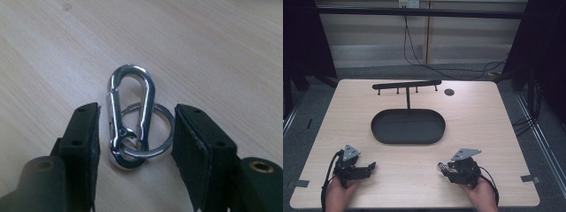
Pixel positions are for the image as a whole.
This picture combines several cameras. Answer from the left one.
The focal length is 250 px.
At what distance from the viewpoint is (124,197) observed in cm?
11.4

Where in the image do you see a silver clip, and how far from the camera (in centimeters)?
(129, 114), 13.0 centimeters

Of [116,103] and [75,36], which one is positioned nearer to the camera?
[116,103]

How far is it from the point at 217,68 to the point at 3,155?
121 mm

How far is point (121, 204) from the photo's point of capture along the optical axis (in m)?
0.113

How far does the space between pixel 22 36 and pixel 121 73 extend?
0.069 m

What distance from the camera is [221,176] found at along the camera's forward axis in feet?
0.243

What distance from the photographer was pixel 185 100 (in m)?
0.134

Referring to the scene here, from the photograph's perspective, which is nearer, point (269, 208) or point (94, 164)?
point (269, 208)

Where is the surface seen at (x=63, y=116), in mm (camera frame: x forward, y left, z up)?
(129, 41, -5)

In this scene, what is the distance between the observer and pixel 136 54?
14.5 cm

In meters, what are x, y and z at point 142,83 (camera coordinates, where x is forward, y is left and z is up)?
(0.134, 0.000, 0.012)

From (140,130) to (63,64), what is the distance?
5.9 centimetres

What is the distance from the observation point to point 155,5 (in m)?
0.160

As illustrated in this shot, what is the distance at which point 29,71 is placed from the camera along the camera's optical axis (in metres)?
0.139

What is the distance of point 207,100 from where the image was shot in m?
0.134

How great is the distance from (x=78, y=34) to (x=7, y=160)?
0.268ft

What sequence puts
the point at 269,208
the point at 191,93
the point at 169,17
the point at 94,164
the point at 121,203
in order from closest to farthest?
the point at 269,208
the point at 94,164
the point at 121,203
the point at 191,93
the point at 169,17
